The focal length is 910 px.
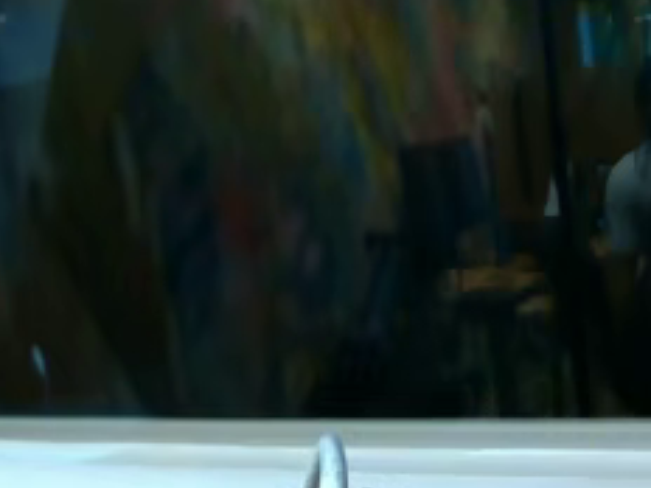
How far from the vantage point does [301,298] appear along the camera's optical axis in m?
0.89

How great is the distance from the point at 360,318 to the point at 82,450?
0.958ft

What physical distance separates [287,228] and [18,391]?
1.294ft

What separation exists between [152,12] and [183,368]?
0.36 metres

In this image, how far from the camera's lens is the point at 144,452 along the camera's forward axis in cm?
83.1

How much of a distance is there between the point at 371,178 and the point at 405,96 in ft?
0.26

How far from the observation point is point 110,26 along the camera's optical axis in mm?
906

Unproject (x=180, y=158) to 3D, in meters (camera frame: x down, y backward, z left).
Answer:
(-0.085, -0.906, 0.144)

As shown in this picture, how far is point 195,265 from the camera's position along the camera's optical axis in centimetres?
92.1

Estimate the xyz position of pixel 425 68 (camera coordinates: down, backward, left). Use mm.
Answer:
(-154, -803, -87)

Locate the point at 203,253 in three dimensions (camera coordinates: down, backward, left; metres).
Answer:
(0.010, -0.916, 0.123)

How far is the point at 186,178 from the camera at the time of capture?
0.91 metres

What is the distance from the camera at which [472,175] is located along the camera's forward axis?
804 millimetres

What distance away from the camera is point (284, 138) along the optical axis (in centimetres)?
86.3

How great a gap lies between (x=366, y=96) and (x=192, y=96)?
0.584ft

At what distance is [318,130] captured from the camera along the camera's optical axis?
0.85 metres

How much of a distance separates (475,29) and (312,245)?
249 mm

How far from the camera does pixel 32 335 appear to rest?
3.312ft
